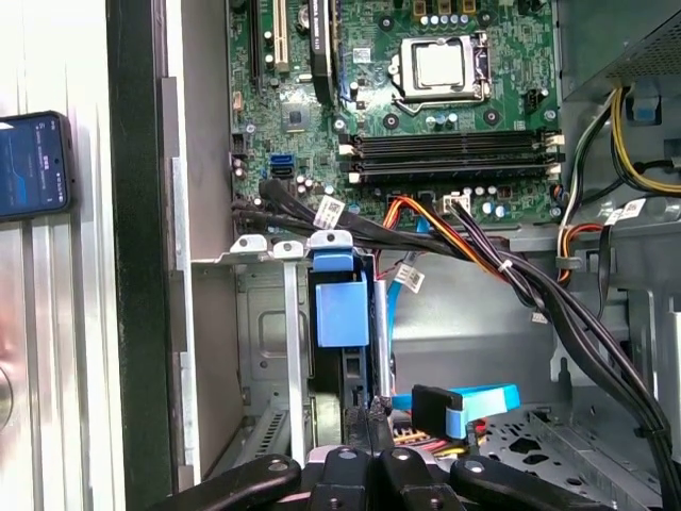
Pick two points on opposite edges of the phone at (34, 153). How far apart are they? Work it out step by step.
Actual size: about 7.8 cm
Edges: (32, 113), (39, 214)
Size in pixels = sqrt((39 - 32)^2 + (214 - 113)^2) = 101 px
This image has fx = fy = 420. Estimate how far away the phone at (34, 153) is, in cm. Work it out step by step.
Distance from the camera = focal length * actual size / size in pixels = 420 * 7.8 / 101 = 32.4 cm
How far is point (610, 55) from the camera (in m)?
0.26
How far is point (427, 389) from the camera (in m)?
0.13
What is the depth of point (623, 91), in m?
0.30
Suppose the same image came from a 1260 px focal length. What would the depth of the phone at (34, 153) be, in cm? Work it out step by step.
Distance from the camera = focal length * actual size / size in pixels = 1260 * 7.8 / 101 = 97.3 cm
